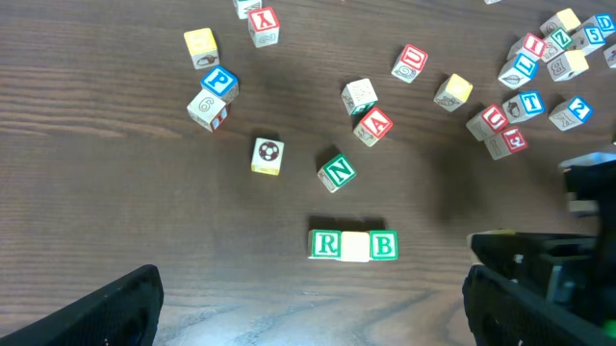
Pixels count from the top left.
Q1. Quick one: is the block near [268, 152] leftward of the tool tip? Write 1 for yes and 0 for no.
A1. 1

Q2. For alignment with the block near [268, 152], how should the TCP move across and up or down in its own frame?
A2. 4.4 cm left, 5.2 cm down

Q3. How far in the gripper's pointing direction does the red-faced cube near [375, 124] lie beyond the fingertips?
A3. 27.5 cm

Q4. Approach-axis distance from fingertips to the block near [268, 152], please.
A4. 23.4 cm

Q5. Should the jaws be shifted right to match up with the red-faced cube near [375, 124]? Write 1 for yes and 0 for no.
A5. 1

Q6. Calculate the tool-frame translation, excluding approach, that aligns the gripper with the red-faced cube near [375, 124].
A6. 7.5 cm right, 3.5 cm down

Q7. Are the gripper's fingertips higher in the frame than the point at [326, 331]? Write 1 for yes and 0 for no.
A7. 1

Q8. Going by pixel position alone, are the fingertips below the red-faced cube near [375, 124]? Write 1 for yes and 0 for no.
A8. 1

